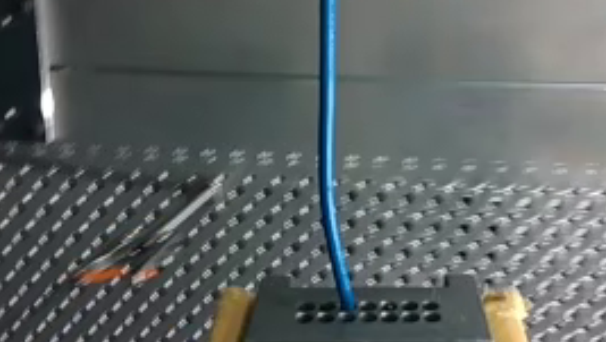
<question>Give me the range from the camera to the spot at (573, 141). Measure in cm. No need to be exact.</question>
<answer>Close to 44 cm.</answer>
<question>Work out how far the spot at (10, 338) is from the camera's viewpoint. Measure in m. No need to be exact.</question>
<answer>Depth: 0.53 m.</answer>
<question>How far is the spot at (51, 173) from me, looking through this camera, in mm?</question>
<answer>Approximately 500 mm.</answer>
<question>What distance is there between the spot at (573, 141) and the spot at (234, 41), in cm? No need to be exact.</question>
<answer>Close to 23 cm.</answer>
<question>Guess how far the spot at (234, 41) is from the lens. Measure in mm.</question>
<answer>459 mm, roughly.</answer>
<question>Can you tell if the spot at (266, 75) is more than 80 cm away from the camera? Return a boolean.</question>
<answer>false</answer>
